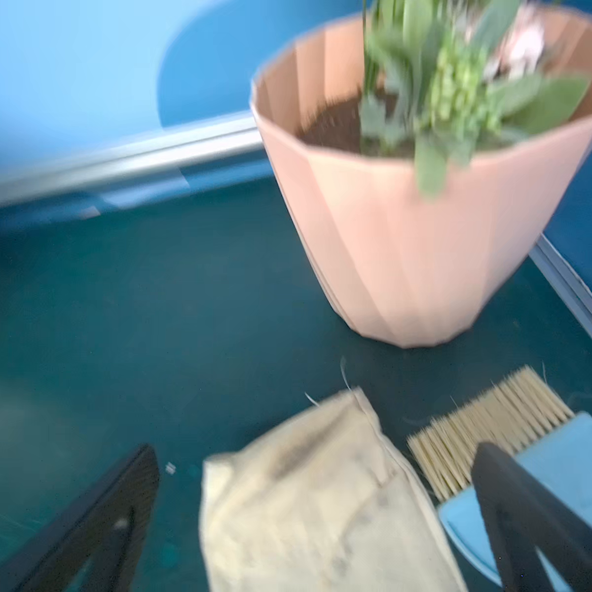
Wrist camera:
The axial distance from the jaws to the cream fabric glove at column 321, row 502 is 7.4 cm.
The end effector points straight at the pink faceted flowerpot at column 424, row 220 after shifting 5.5 cm right and 4.1 cm up.
For the TCP to aim directly at the cream fabric glove at column 321, row 502, the required in-plane correction is 0.8 cm right and 13.3 cm down.
Relative to the camera, the pink faceted flowerpot at column 424, row 220 sits at a depth of 16.1 cm.
